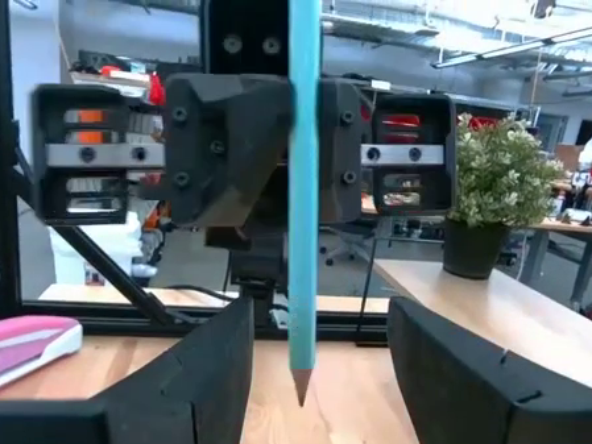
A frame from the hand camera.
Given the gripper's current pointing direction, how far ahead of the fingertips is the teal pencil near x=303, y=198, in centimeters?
1.1
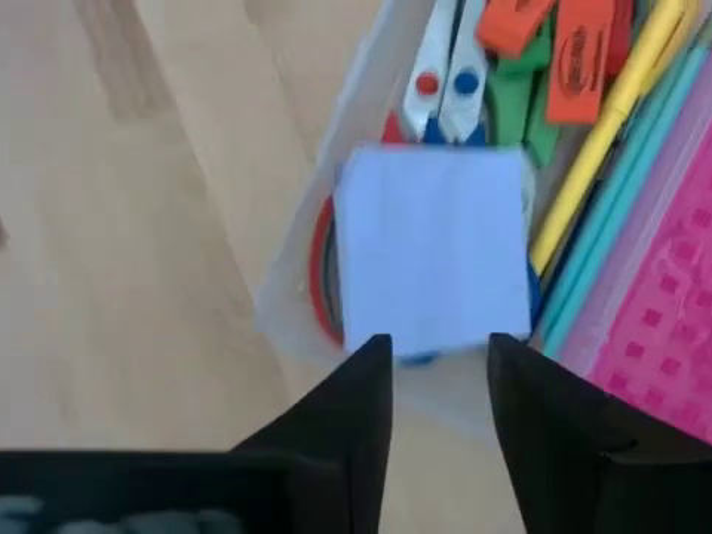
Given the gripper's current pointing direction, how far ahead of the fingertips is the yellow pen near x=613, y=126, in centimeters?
10.9
